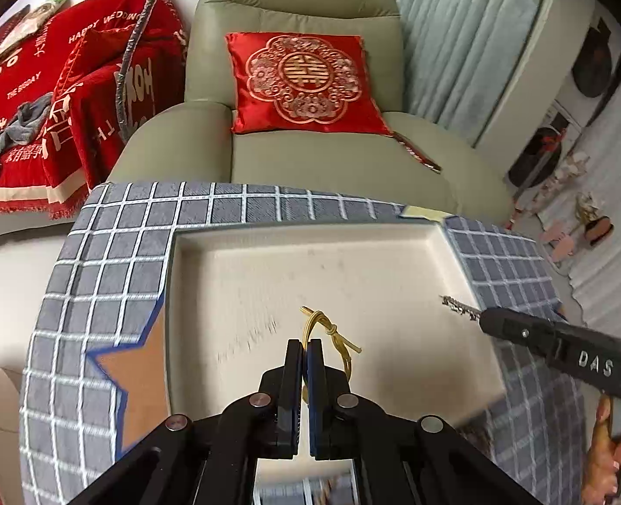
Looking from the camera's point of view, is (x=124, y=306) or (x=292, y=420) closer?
(x=292, y=420)

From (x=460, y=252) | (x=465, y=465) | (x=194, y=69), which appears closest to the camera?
(x=465, y=465)

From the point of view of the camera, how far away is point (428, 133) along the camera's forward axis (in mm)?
722

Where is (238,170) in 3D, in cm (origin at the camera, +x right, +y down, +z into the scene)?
(-14.1, -16.6, 50.6)

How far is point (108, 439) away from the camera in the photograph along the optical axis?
12.9cm

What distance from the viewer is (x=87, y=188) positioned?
545 millimetres

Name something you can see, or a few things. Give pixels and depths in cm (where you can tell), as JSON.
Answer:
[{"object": "red cushion", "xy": [303, 85], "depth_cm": 59.0}, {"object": "green armchair", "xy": [324, 163], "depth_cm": 53.5}, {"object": "shallow cream tray", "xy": [198, 242], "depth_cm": 23.5}, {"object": "yellow cord bracelet", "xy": [328, 329]}]

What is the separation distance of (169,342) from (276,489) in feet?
0.451

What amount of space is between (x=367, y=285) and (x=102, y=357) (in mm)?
261

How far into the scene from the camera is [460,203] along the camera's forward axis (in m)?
0.542

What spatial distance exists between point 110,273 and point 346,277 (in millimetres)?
242

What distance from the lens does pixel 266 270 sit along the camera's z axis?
0.816ft

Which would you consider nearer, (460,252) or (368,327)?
(368,327)

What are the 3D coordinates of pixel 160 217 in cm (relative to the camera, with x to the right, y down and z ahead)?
(-17.0, -4.4, 27.1)

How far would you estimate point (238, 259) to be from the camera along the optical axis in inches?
9.83

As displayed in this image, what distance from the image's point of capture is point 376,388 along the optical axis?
0.199 m

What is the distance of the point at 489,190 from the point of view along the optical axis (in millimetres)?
566

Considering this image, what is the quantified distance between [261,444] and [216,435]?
0.013 meters
